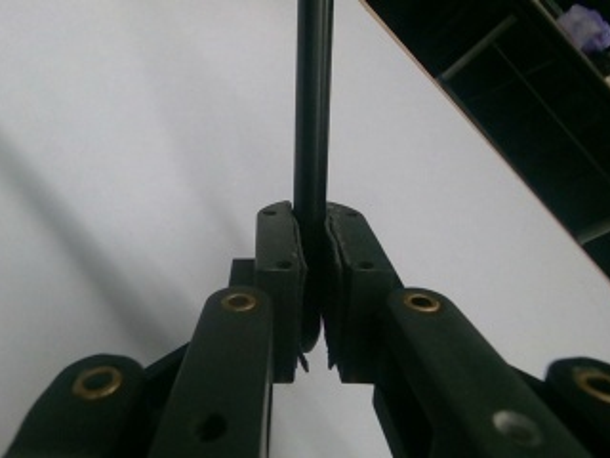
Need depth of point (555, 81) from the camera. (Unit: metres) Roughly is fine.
1.38 metres
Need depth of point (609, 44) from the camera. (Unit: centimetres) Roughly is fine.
106 centimetres
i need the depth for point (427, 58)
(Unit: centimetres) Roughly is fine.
151 centimetres
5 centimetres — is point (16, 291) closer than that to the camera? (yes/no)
No
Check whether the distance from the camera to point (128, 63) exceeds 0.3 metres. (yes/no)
No
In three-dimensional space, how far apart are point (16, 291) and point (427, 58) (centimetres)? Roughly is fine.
163 centimetres
